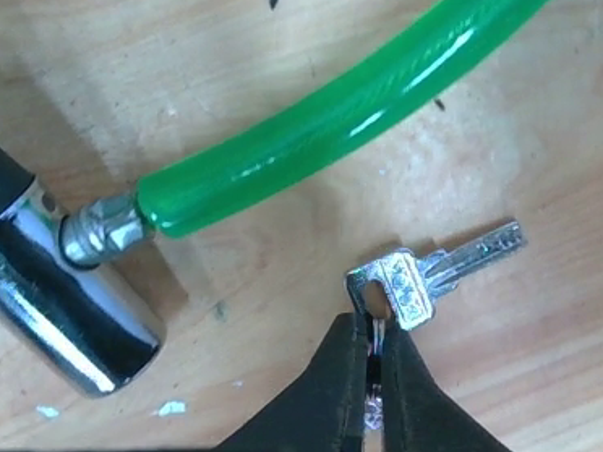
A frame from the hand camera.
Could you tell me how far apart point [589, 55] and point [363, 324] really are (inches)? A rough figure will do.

approx 3 inches

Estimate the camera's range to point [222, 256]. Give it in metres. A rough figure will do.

About 0.15 metres from the camera.

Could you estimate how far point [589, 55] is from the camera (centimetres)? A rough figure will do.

That's 14 centimetres.

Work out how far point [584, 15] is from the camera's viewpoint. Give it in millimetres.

Its depth is about 139 millimetres.

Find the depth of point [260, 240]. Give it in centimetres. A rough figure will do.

Close to 15 centimetres.

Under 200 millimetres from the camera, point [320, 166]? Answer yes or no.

yes

